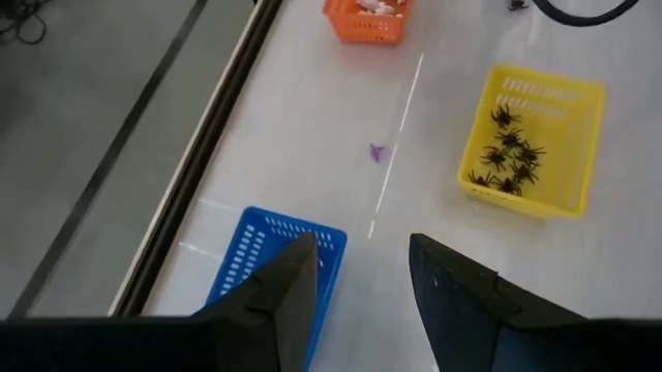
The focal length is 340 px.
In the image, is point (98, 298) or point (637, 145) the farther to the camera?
point (98, 298)

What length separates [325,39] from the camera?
0.493 m

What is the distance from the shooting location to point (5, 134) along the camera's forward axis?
1.715 metres

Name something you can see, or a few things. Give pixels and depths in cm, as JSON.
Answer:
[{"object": "yellow basket", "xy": [579, 103], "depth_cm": 35.4}]

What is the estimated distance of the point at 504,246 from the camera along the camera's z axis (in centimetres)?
35.0

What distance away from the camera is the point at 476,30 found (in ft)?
1.495

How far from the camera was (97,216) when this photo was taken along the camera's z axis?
1.449 metres

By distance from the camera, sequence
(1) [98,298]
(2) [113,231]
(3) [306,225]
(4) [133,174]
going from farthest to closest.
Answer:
(4) [133,174] > (2) [113,231] > (1) [98,298] > (3) [306,225]

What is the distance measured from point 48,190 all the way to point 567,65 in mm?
1989

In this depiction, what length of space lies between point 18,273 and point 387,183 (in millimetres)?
1776

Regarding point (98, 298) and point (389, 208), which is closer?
point (389, 208)

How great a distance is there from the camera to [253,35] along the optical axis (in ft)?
1.652

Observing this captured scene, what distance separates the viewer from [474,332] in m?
0.067

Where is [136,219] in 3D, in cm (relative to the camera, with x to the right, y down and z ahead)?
(-83.7, 12.8, 140.5)

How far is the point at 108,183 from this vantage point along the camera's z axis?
1.504 meters

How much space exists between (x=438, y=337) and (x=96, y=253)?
65.39 inches

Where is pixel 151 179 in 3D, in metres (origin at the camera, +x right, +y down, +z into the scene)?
(-0.805, -0.044, 1.469)

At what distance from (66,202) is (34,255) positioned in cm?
25.4
